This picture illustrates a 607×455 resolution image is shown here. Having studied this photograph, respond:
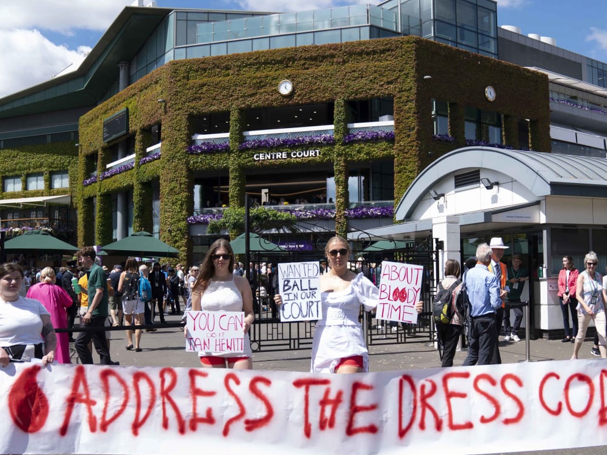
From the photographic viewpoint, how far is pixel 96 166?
148 feet

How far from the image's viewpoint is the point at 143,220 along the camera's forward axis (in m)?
37.5

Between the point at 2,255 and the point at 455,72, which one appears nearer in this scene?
the point at 2,255

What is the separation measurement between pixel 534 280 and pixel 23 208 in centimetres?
5005

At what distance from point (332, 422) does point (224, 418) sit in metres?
0.85

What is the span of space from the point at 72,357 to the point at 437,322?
18.5ft

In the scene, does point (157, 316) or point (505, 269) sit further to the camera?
point (157, 316)

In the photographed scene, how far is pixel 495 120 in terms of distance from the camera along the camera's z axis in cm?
3336

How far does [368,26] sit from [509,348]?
24468 millimetres

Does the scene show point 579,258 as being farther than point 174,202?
No

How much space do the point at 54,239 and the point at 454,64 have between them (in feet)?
68.3

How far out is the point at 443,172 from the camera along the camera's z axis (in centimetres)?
1748

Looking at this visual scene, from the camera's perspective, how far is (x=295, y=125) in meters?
36.5

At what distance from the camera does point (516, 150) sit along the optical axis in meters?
14.8

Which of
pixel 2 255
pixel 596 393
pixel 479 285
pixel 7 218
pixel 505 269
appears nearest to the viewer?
pixel 596 393

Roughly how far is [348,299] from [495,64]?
3097cm

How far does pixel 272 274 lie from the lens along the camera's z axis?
13470 mm

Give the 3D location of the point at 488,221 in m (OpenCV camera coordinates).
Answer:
(3.97, -0.14, 13.40)

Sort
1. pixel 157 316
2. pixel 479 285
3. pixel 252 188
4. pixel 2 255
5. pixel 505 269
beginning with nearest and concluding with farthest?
pixel 479 285, pixel 505 269, pixel 2 255, pixel 157 316, pixel 252 188

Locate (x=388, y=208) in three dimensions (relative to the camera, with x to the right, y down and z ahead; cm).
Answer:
(415, -93, 3076)

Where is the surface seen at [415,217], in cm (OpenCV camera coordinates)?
(349, -31, 1966)

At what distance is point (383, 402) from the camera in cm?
491

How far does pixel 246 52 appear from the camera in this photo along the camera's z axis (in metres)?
33.0
